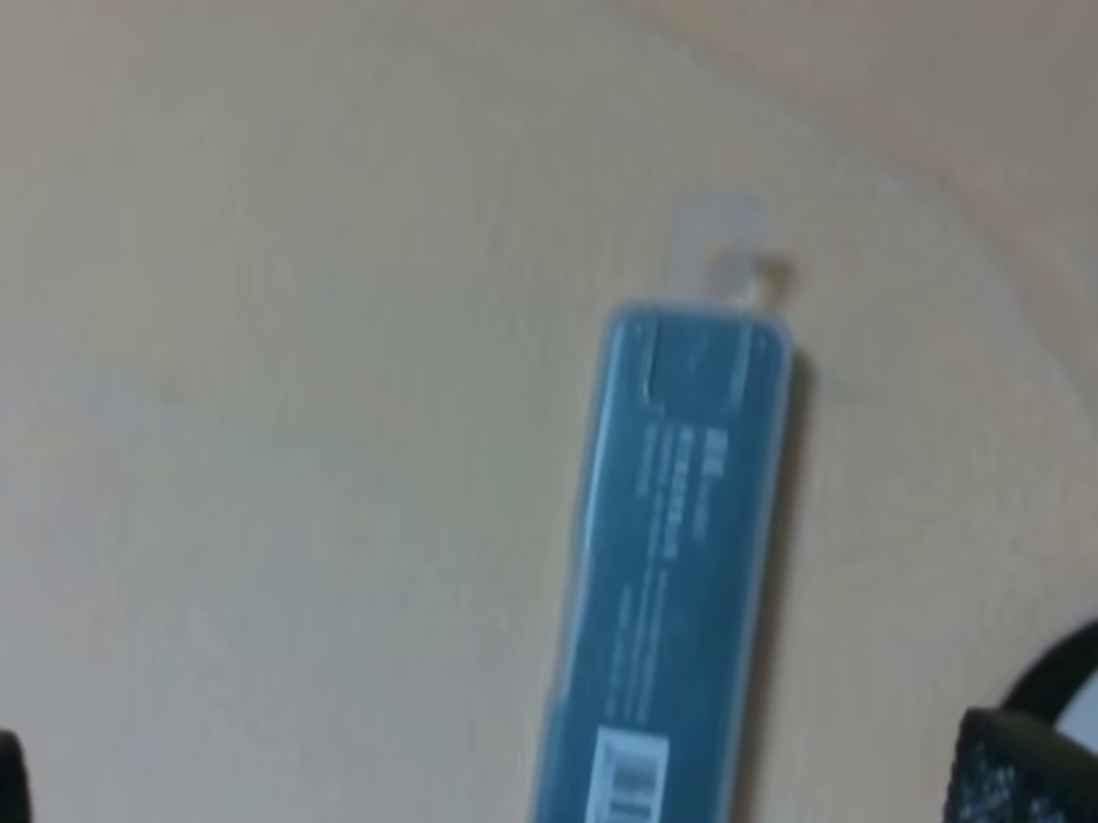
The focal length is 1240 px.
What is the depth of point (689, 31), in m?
0.24
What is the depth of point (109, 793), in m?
0.24
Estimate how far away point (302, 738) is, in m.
0.24
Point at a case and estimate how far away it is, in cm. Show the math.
Position in the image: (658, 746)
Edge pixels: (564, 625), (751, 651)
Apparent size = √((751 - 564)² + (651 - 625)²) = 189 px
Real size ≈ 3.2 cm
Distance = focal length × real size / apparent size = 1240 × 3.2 / 189 = 21.0 cm
